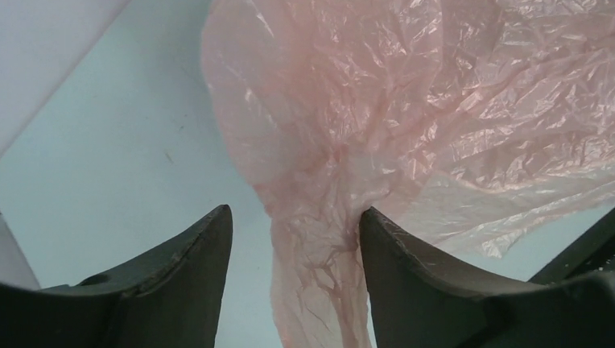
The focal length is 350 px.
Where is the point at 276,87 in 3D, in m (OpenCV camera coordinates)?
(-0.015, -0.041, 0.163)

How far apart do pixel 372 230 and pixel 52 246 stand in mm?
639

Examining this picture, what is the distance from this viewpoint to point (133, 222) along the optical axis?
0.525 metres

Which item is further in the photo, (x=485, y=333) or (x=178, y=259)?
(x=178, y=259)

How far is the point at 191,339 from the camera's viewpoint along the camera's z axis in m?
0.091

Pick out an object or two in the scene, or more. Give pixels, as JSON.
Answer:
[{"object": "pink bag", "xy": [406, 81]}]

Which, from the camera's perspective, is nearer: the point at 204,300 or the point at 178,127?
the point at 204,300

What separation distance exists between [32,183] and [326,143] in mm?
660

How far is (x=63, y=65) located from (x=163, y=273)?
26.18 inches

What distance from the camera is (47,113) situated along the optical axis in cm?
60.3

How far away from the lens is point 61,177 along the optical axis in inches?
22.68

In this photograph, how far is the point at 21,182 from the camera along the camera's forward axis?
60.0cm

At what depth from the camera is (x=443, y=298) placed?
0.063 metres

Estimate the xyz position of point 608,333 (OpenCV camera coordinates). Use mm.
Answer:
(29, 16, 34)

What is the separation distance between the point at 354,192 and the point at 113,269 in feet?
0.323

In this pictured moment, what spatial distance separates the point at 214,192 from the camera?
0.493 m

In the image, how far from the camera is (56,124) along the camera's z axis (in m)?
0.593

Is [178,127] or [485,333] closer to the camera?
[485,333]
